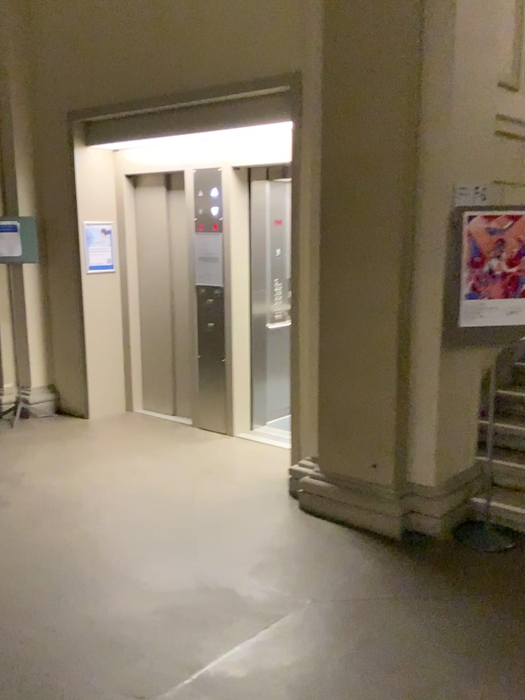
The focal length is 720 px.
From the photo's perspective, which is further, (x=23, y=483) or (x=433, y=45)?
(x=23, y=483)

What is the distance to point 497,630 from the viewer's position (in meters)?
3.07

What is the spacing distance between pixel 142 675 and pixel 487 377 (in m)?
2.75

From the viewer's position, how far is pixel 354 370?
4.16 meters

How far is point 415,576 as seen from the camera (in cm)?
357

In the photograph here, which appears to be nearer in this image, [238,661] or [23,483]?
[238,661]

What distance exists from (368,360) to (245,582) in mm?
1398

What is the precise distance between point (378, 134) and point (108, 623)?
2.76 metres

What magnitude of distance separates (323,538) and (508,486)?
4.00 ft

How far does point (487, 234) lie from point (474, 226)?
8 cm

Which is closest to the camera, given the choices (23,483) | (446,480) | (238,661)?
(238,661)

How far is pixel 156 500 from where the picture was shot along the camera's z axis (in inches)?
180

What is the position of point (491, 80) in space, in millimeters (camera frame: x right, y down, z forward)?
(1309, -1543, 4152)

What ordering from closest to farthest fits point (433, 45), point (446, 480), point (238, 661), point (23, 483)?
point (238, 661) < point (433, 45) < point (446, 480) < point (23, 483)

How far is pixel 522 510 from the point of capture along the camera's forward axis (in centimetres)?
411

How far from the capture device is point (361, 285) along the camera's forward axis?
4.06 metres

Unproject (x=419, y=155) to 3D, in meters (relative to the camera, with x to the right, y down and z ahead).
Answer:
(0.82, -1.02, 3.79)

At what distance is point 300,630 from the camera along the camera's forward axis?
3091 millimetres

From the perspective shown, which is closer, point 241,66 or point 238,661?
point 238,661

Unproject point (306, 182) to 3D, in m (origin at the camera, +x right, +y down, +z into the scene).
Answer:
(0.26, -1.00, 4.34)

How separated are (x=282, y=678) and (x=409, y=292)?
2085mm

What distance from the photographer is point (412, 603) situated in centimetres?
330

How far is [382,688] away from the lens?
2692 millimetres
